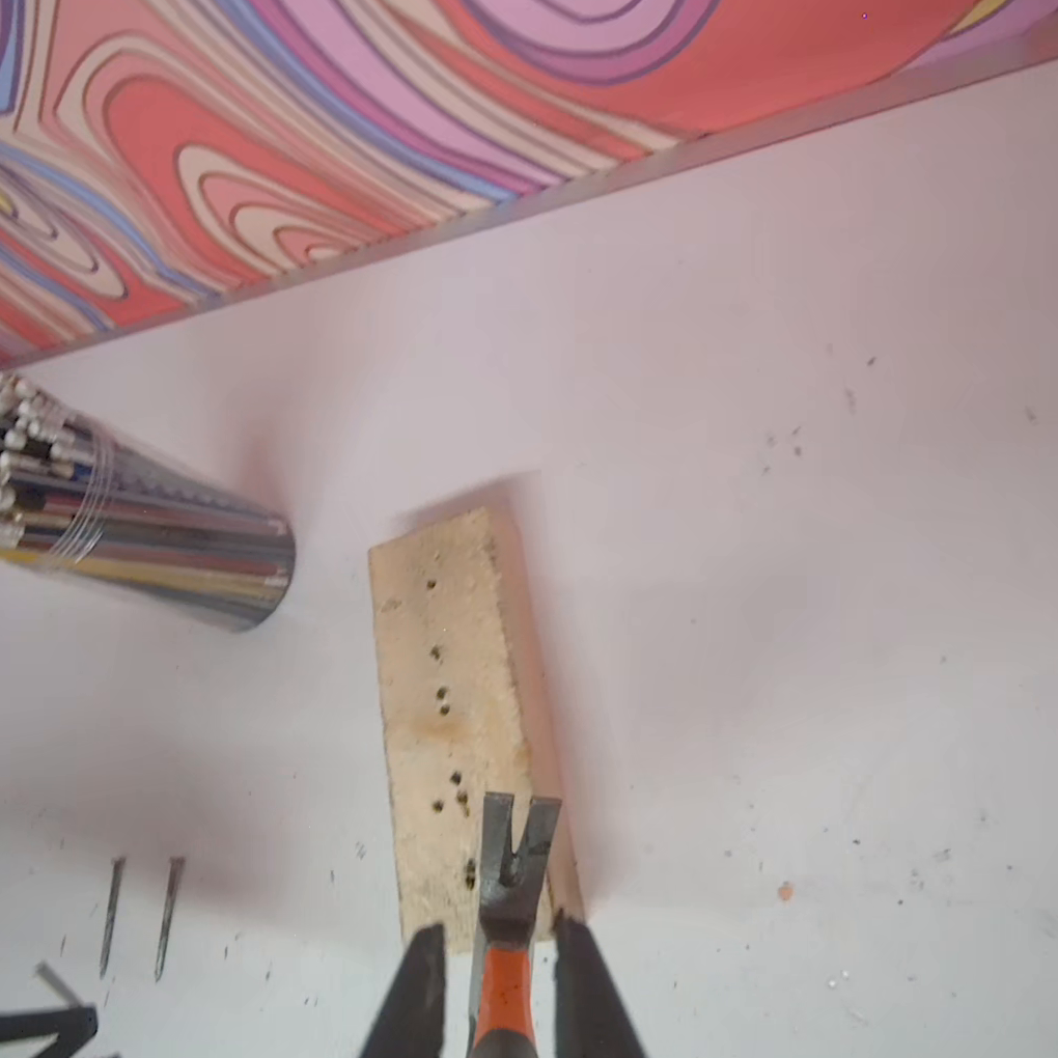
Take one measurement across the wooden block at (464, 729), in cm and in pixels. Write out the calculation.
Real size ≈ 8.7 cm
Opposite edges: (385, 737), (549, 722)
Apparent size = √((549 − 385)² + (737 − 722)²) = 165 px
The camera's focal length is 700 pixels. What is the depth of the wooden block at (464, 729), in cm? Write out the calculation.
Distance from the camera = focal length × real size / apparent size = 700 × 8.7 / 165 = 36.9 cm
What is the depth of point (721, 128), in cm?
44.6
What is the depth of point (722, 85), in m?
0.42
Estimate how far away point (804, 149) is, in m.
0.40
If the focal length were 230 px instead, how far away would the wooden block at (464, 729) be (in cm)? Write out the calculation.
Distance from the camera = focal length × real size / apparent size = 230 × 8.7 / 165 = 12.1 cm
